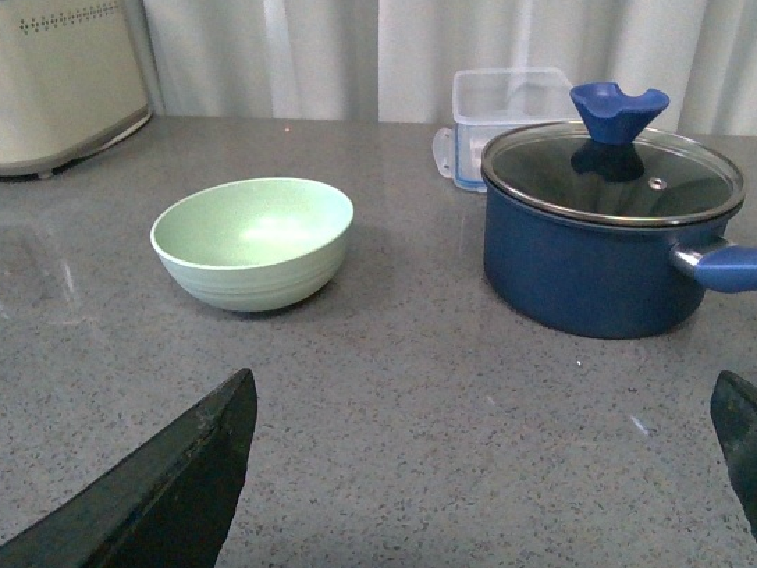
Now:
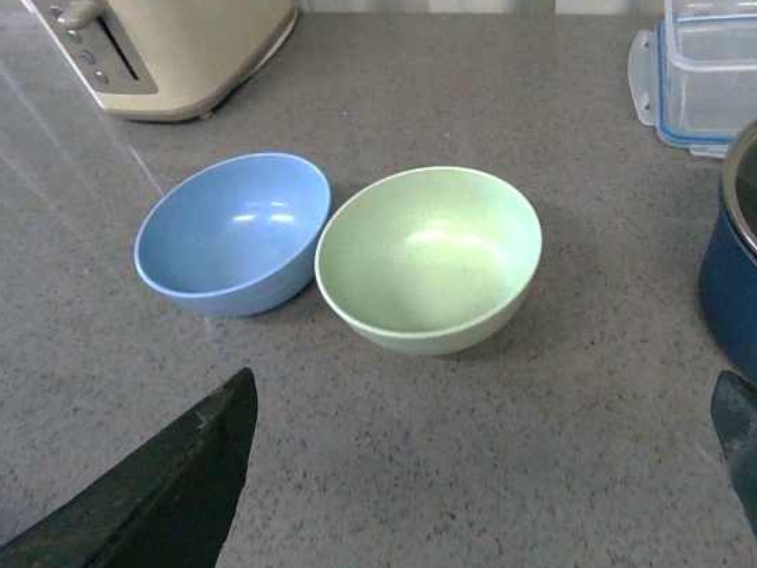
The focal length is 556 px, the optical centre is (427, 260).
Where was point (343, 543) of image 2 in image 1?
hidden
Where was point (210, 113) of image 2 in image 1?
[51, 173]
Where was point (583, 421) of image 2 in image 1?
[392, 351]
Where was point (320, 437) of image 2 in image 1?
[141, 386]
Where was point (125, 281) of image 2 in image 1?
out of view
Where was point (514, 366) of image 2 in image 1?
[333, 323]
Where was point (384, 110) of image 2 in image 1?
[228, 174]
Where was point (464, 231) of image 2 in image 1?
[292, 234]
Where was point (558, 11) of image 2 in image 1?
[381, 120]
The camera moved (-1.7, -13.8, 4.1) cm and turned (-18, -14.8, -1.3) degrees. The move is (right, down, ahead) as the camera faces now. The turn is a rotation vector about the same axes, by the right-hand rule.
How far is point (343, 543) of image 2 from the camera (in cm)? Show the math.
In image 1: hidden, so can't triangulate
Estimated depth ≈ 27.5 cm
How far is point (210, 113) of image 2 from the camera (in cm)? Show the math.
In image 1: (51, 173)
Lens distortion: small
With the camera's turn undone = (51, 173) rotated by (18, 14.8, 1.3) degrees = (212, -4)
Shift in y = -4 - 113 = -117 px
Pixels from centre = -4 - 260 = -264 px
Depth = (focal length × move down - pixels from centre × move ahead) / shift = (556 × (-13.8) - (-264) × 4.1) / (-117) = (-7672.8 - (-1082.4)) / (-117) = -6590.4 / (-117) = 56.3 cm
